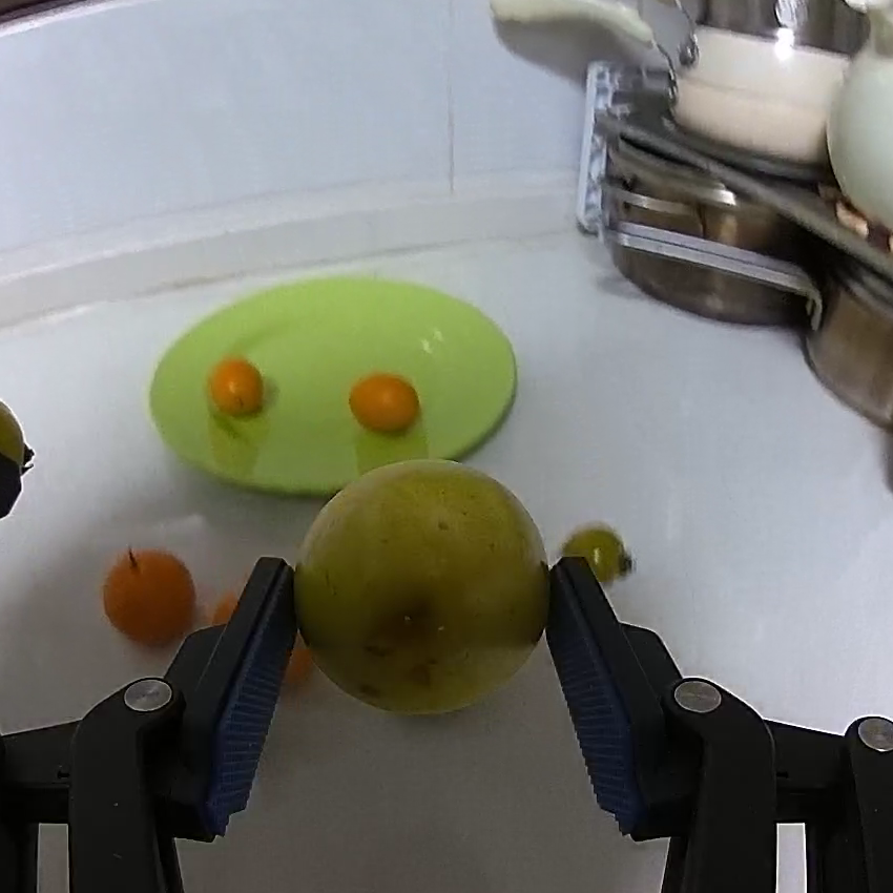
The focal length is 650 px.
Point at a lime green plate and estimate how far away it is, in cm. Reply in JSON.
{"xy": [320, 335], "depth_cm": 43.6}
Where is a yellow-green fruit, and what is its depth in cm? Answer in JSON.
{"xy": [420, 577], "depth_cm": 9.8}
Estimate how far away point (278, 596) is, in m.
0.106
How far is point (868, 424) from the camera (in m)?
0.358
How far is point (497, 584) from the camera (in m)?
0.100
